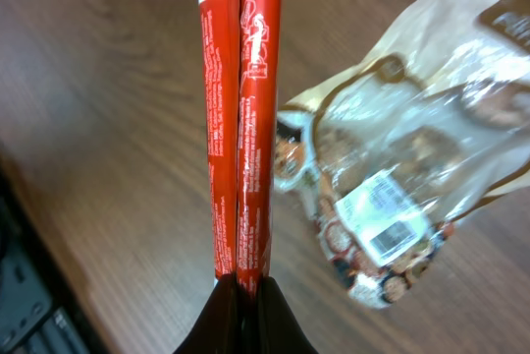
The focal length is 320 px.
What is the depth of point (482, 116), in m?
0.193
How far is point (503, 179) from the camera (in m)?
0.191
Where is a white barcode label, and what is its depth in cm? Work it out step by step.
Pixel: (385, 219)
Edge pixels: (358, 186), (407, 248)
Size in pixels = sqrt((407 - 358)^2 + (248 - 186)^2) = 79 px
True size: about 4.6 cm
Distance from the camera = focal length * true size / size in pixels = 320 * 4.6 / 79 = 18.6 cm
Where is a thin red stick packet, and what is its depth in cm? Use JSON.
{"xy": [260, 160], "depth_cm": 8.0}
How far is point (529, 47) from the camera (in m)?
0.185
